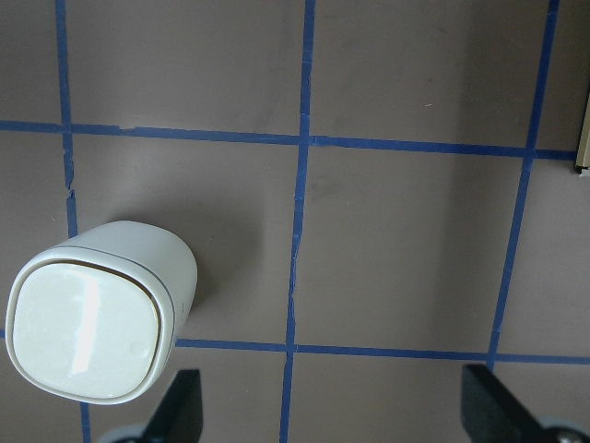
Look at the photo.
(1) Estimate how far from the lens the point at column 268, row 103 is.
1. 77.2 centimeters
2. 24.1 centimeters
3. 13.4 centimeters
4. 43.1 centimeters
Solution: 4
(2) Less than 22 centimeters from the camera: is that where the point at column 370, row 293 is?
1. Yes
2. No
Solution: 2
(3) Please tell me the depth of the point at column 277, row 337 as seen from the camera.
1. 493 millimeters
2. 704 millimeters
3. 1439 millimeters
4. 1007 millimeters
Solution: 1
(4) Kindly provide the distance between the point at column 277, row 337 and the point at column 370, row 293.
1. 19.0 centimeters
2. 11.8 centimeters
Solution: 2
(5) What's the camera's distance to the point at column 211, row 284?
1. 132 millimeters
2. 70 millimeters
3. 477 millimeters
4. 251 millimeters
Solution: 3
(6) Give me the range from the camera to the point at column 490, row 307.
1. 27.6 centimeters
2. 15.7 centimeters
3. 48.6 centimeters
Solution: 3
